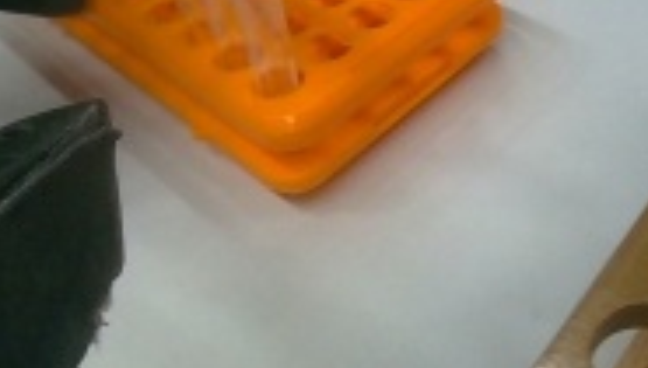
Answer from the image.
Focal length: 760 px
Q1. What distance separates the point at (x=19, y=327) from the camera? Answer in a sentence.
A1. From the look of it, the point at (x=19, y=327) is 2.9 in from the camera.

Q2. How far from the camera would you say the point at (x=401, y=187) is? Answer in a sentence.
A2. The point at (x=401, y=187) has a depth from the camera of 11.1 in.

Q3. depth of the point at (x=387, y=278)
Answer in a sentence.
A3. The camera sees the point at (x=387, y=278) at a depth of 10.1 in.

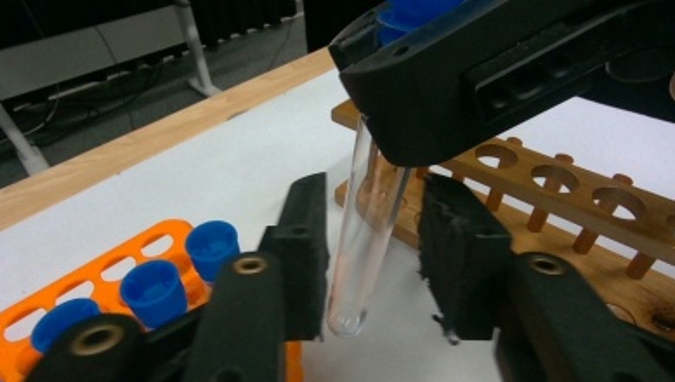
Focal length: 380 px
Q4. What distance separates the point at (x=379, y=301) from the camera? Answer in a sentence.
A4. From the look of it, the point at (x=379, y=301) is 9.3 in from the camera.

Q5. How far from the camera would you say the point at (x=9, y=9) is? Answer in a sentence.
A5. The point at (x=9, y=9) has a depth from the camera of 56.7 in.

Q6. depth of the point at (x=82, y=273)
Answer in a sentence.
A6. The camera sees the point at (x=82, y=273) at a depth of 7.8 in.

